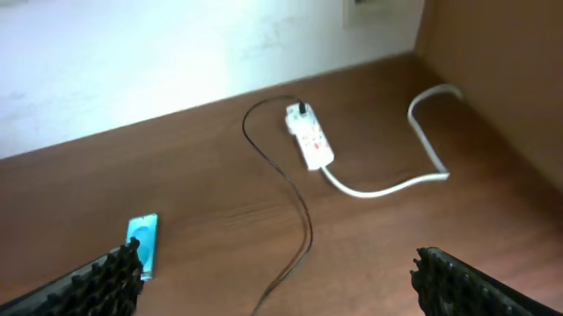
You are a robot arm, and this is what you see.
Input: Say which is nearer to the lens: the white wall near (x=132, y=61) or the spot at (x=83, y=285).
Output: The spot at (x=83, y=285) is nearer the lens.
